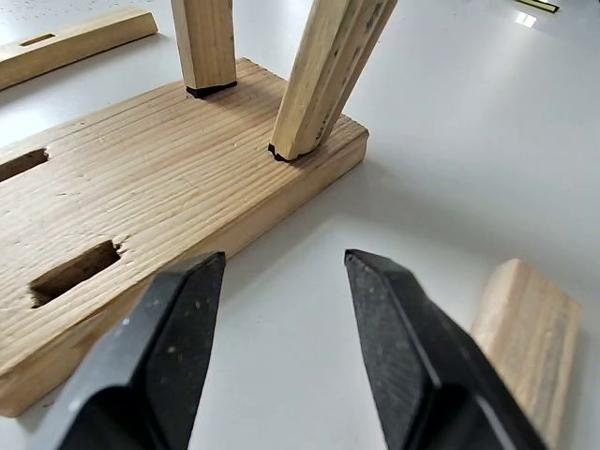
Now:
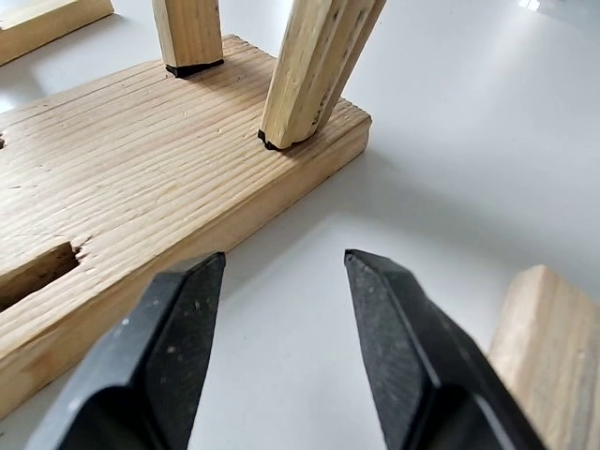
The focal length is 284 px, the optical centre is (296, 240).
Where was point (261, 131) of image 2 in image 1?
[271, 145]
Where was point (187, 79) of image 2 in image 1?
[206, 99]
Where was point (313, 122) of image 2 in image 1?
[317, 137]
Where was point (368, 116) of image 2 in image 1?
[366, 130]
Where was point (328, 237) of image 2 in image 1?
[330, 236]
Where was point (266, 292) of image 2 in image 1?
[276, 282]
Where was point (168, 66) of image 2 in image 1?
[188, 88]
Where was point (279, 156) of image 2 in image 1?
[287, 166]
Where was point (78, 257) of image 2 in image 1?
[119, 252]
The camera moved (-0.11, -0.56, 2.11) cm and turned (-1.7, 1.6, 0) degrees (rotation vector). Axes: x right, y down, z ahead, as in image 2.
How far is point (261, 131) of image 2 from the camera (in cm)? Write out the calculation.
Match in image 1: (271, 145)
Lens distortion: small
With the camera's turn undone = (271, 145) rotated by (1.7, -1.6, 0) degrees = (263, 135)
Shift in y = 135 − 131 = 4 px, too small to triangulate
Depth by eye ≈ 15.4 cm
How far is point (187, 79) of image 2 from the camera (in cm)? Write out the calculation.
Match in image 1: (206, 99)
Lens distortion: small
With the camera's turn undone = (206, 99) rotated by (1.7, -1.6, 0) degrees = (196, 87)
Shift in x = 196 − 187 = 9 px, too small to triangulate
Depth by eye ≈ 18.3 cm
